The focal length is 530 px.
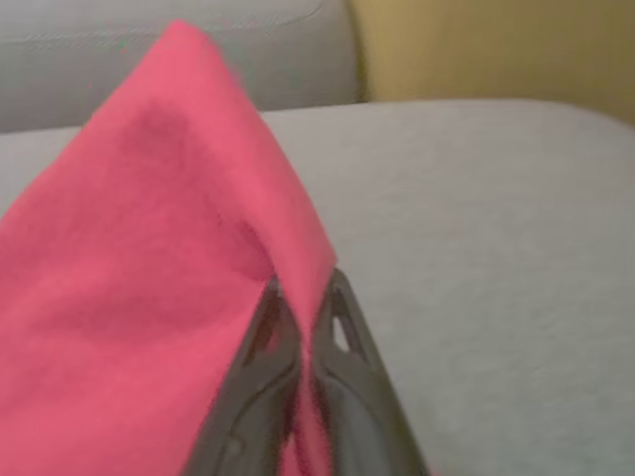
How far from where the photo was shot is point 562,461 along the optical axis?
190 millimetres

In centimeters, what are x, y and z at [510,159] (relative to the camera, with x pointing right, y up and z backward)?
(10.6, 4.4, -29.8)

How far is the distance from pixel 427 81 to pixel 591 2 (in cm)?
13.1

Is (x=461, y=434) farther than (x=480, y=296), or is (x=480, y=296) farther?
(x=480, y=296)

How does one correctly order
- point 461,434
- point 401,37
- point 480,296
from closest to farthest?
point 461,434
point 480,296
point 401,37

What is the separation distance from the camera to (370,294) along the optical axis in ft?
0.747

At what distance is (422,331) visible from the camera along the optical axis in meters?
0.218

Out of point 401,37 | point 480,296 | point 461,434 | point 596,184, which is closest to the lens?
point 461,434

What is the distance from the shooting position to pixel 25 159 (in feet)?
0.898

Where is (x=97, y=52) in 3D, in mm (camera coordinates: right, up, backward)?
(-178, 151, -424)

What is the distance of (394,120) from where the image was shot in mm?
315

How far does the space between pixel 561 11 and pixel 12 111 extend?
0.437 metres

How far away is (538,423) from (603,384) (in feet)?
0.114

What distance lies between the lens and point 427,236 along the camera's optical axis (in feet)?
0.826

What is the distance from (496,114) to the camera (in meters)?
0.328

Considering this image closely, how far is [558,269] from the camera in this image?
0.809 feet

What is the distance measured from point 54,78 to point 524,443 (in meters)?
0.424

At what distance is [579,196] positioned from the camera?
0.282 metres

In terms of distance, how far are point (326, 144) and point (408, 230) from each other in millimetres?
73

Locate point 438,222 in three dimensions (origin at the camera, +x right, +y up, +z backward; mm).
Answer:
(58, 7, -258)

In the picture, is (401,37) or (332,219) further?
(401,37)

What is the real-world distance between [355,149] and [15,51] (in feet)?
1.003
